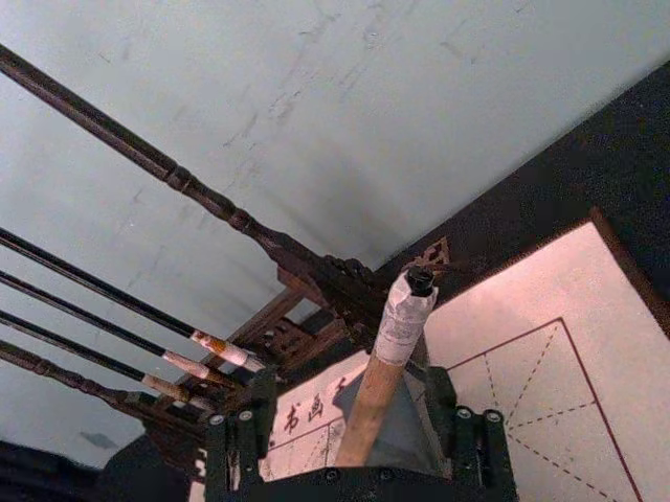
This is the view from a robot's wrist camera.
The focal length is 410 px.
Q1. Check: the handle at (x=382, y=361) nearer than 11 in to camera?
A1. yes

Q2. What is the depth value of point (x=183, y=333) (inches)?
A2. Maybe 11.5 in.

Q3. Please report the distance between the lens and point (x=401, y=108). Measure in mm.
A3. Approximately 310 mm.

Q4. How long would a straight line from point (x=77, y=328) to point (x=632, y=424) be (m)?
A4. That's roughly 0.589 m.

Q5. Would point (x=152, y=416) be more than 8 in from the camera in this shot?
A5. yes

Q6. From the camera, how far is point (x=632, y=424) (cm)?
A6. Somewhere near 17.9 cm.

